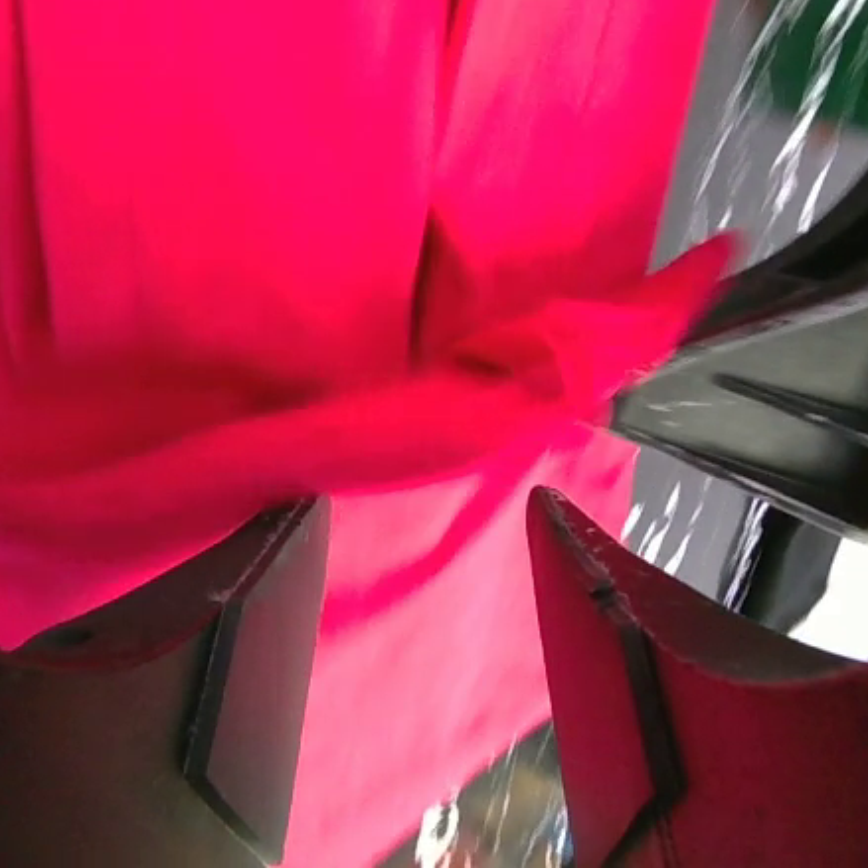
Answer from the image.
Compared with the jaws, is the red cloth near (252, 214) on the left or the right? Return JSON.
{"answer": "left"}
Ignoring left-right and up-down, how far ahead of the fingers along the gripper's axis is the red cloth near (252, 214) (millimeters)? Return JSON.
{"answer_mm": 25}
